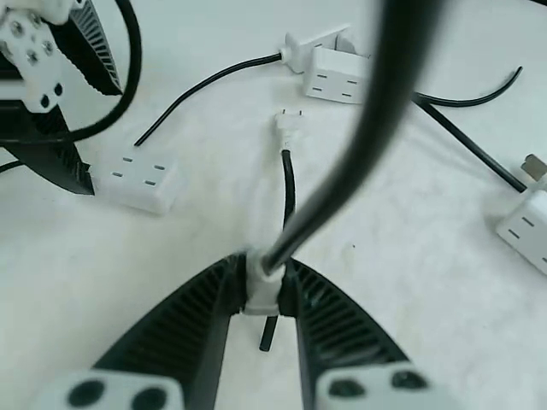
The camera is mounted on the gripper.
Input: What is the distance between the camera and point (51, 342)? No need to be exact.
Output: Point (51, 342) sits 20 centimeters from the camera.
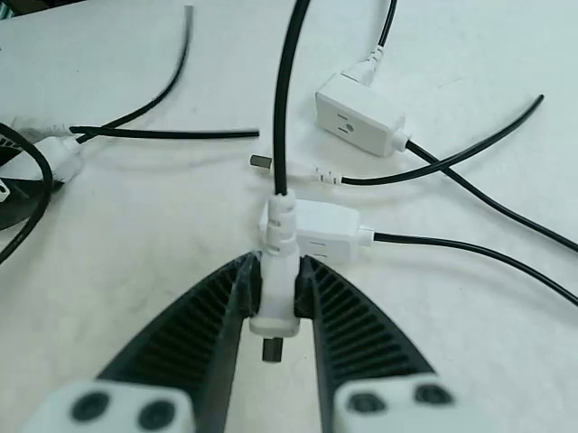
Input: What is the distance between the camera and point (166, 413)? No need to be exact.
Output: Point (166, 413) sits 7 centimeters from the camera.
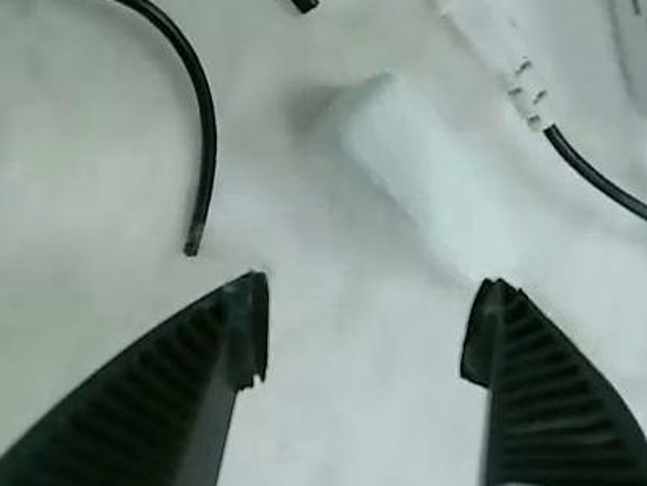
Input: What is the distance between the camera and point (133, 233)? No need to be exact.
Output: Point (133, 233) sits 17 centimeters from the camera.
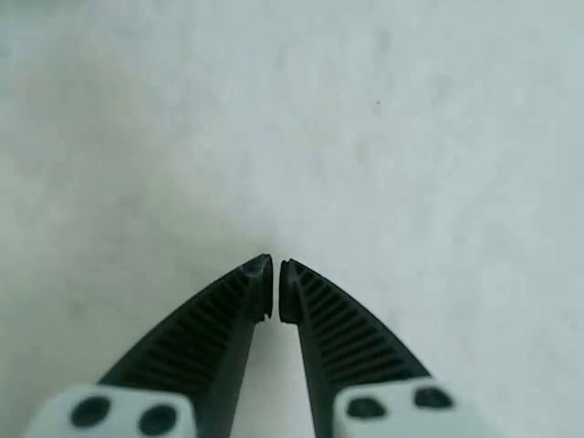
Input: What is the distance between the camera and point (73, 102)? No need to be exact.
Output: Point (73, 102) sits 14 centimeters from the camera.
